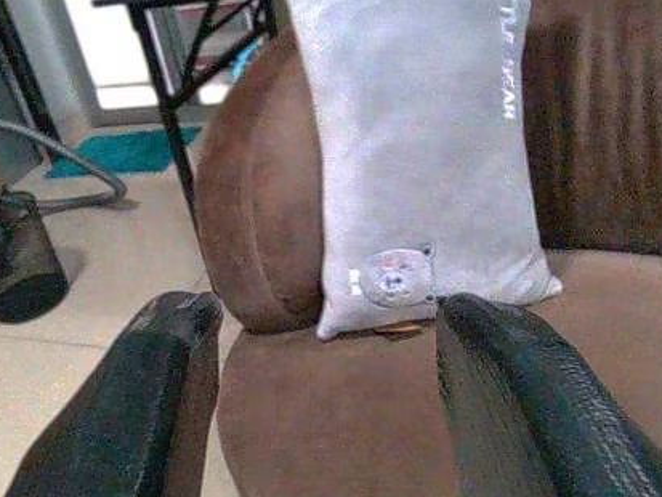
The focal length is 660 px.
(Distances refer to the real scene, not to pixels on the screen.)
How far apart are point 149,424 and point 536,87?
2.633ft

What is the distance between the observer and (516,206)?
709 millimetres

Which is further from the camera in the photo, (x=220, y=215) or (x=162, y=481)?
(x=220, y=215)

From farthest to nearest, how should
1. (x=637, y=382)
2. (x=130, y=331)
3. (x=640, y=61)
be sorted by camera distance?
1. (x=640, y=61)
2. (x=637, y=382)
3. (x=130, y=331)

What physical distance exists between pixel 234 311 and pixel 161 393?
72.7 centimetres

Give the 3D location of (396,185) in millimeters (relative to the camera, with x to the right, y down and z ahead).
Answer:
(67, -64, 678)

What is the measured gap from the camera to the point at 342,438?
62.6 cm

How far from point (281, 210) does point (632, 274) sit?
41.5cm

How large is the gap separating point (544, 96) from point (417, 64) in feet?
0.71

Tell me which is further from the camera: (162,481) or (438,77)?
(438,77)

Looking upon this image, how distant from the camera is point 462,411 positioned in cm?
9.4

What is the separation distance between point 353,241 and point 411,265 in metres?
0.07

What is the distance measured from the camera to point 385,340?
0.72 meters

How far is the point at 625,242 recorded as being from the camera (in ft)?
2.69

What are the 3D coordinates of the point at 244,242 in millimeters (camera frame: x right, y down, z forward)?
(-98, -5, 733)

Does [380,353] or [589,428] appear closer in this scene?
[589,428]

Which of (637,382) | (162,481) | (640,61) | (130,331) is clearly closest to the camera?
(162,481)

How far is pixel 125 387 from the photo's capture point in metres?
0.07

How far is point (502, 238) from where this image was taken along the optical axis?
70.9 cm

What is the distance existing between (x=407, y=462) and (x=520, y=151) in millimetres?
341

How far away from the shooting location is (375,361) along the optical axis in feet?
2.29

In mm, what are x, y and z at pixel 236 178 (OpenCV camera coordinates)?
(-106, -78, 730)

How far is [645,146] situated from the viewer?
769 mm
